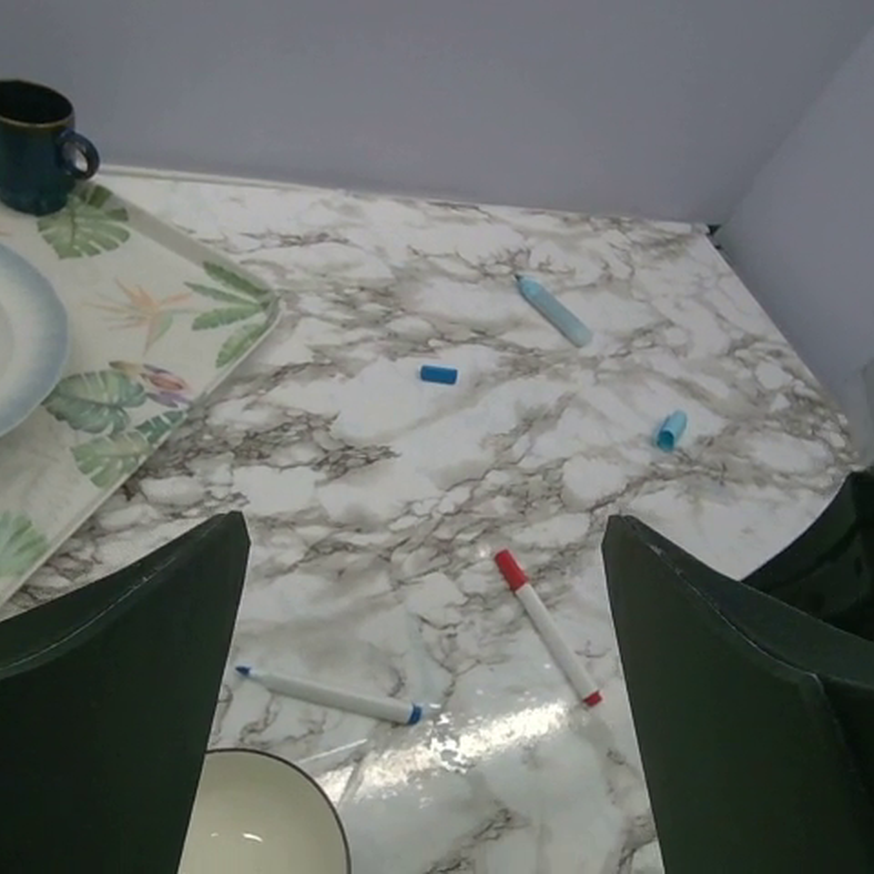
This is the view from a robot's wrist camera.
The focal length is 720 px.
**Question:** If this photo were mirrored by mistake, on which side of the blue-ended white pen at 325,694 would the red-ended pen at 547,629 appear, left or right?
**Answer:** Left.

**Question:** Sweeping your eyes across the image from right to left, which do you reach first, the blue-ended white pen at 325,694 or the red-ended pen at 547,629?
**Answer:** The red-ended pen.

